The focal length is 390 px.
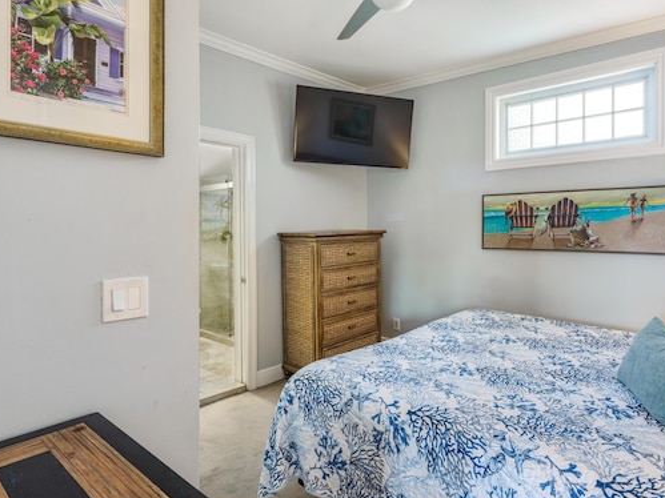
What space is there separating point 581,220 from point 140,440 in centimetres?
306

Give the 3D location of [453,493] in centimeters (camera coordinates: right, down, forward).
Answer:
(40, 79, 126)

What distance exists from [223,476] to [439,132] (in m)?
3.17

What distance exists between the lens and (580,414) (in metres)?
1.36

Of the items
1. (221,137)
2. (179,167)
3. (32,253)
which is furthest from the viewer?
(221,137)

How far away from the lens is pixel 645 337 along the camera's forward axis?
1591mm

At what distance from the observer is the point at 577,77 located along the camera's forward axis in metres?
2.86

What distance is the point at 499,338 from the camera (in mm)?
2283

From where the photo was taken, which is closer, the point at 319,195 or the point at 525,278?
the point at 525,278

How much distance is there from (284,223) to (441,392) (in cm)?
231

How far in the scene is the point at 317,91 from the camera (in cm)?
339

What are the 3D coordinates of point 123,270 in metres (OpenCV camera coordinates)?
(-0.58, 0.06, 1.15)

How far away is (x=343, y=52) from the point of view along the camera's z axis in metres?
3.23

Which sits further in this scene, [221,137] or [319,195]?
[319,195]

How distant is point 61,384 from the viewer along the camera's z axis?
3.49 ft

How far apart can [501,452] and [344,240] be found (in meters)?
2.29

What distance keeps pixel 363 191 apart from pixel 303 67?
137cm

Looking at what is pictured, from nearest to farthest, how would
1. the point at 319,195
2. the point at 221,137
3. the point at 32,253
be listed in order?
1. the point at 32,253
2. the point at 221,137
3. the point at 319,195

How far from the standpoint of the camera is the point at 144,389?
1198 mm

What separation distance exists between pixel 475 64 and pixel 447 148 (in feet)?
2.46

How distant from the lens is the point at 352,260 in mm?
3414

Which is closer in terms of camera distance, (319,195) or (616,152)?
(616,152)

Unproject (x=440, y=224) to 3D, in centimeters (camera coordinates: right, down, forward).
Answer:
(104, -24, 367)
